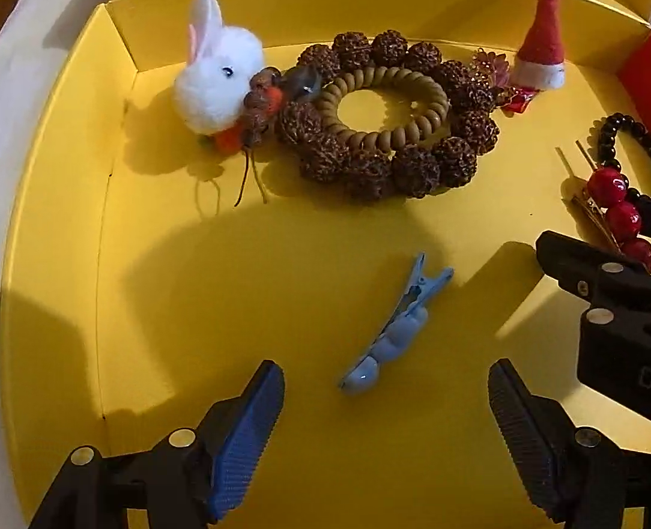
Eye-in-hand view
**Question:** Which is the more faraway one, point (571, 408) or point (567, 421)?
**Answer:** point (571, 408)

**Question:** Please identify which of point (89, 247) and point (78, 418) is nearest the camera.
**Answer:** point (78, 418)

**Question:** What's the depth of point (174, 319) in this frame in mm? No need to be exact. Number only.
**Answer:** 133

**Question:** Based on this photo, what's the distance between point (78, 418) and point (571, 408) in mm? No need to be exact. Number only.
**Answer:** 193

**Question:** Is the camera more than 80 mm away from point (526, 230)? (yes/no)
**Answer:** yes

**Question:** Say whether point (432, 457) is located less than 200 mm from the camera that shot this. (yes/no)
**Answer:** yes

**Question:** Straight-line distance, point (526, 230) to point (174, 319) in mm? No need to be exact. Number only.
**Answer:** 147

